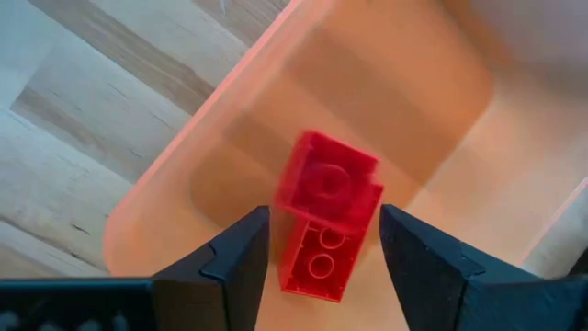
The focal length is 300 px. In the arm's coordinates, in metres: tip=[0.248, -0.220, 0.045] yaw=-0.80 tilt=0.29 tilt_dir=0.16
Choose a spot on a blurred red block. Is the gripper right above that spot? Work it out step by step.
Blurred red block: pixel (328, 184)
Where the gripper would land: (316, 203)
Gap right in the picture ≈ 0.005 m
Gap up in the picture ≈ 0.008 m
Picture right, in the arm's axes = (cos(yaw), sin(yaw)) = (cos(-0.80), sin(-0.80)) = (0.697, -0.717)
Picture up, in the arm's axes = (-sin(yaw), cos(yaw)) = (0.717, 0.697)
Move = gap right × picture right + gap up × picture up = 0.005 × (0.697, -0.717) + 0.008 × (0.717, 0.697) = (0.009, 0.002) m
Target = tip + move = (0.248, -0.220) + (0.009, 0.002) = (0.257, -0.218) m
Distance to move = √(0.009² + 0.002²) = 0.009 m
Lined up (within 0.02 m)? 0.009 < 0.02, so yes
